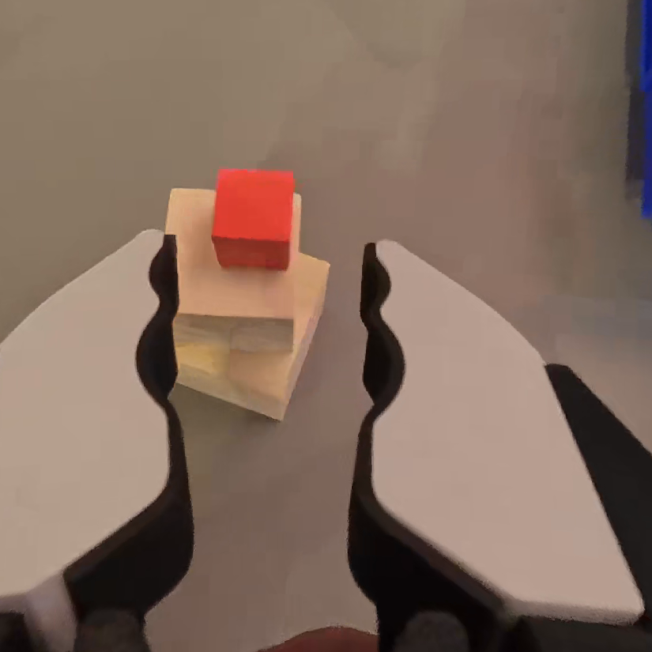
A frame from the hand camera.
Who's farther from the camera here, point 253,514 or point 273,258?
point 253,514

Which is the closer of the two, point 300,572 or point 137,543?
point 137,543

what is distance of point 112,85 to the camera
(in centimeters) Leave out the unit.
29.3

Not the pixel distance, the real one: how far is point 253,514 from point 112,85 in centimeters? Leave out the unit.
20.9

